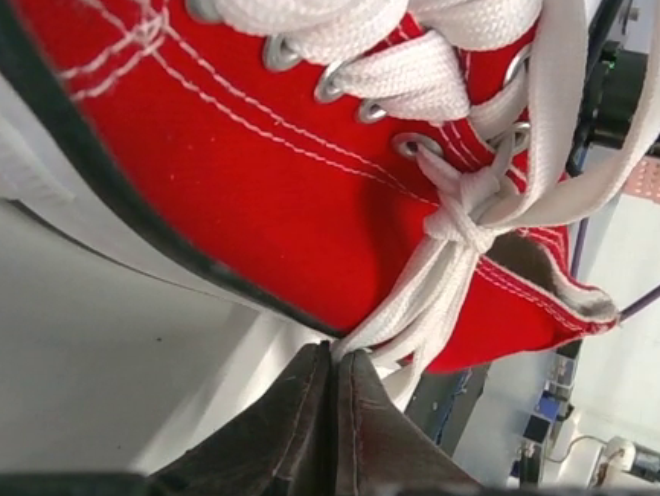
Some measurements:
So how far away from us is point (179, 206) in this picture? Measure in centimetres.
10.3 centimeters

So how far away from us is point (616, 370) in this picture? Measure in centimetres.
232.7 centimeters

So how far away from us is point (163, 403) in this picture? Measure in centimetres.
13.7 centimeters

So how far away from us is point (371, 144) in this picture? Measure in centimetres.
13.0 centimeters

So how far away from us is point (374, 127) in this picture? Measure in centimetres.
12.8 centimeters

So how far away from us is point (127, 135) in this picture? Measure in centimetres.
9.2 centimeters

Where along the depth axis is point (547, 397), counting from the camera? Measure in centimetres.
88.5 centimeters

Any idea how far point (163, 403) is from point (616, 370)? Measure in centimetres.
247.4 centimeters

